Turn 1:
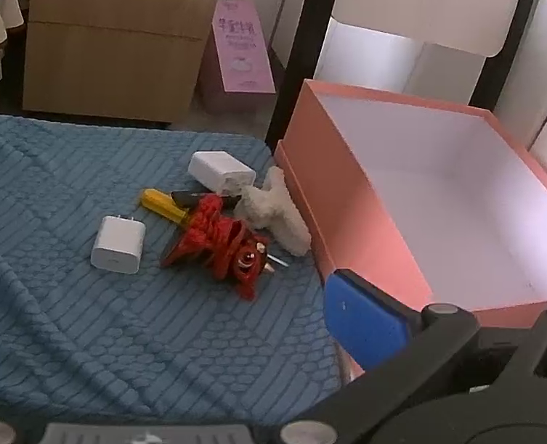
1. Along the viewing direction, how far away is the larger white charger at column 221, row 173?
around 554 mm
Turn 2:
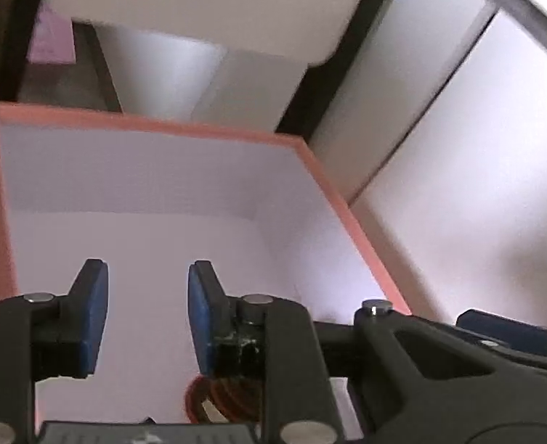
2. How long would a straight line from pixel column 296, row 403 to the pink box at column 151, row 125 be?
around 403 mm
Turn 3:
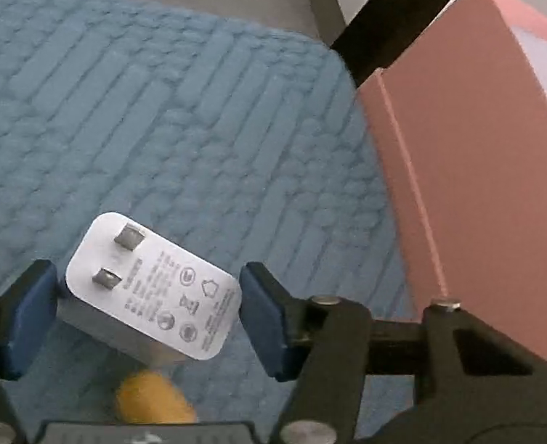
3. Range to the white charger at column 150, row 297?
around 143 mm
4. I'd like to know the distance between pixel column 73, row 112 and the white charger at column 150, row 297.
around 121 mm
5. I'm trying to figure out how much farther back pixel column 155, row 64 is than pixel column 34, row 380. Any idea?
around 82 mm
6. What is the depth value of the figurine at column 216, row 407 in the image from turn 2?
around 405 mm
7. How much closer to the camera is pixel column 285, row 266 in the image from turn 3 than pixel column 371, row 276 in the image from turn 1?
217 mm
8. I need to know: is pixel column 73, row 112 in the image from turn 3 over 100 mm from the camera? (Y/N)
Y
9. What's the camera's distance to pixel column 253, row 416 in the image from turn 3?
around 218 mm
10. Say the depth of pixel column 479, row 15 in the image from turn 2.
around 436 mm
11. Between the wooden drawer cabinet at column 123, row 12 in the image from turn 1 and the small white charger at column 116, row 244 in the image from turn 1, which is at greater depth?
the wooden drawer cabinet
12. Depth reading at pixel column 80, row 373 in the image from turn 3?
around 188 mm
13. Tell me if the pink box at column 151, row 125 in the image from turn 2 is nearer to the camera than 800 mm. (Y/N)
Y
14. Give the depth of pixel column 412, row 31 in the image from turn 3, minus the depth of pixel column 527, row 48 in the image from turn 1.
-389 mm
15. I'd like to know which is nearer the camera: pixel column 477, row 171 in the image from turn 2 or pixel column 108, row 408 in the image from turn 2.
pixel column 108, row 408 in the image from turn 2
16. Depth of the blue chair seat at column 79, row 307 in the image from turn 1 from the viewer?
around 438 mm
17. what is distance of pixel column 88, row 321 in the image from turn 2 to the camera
around 100 mm
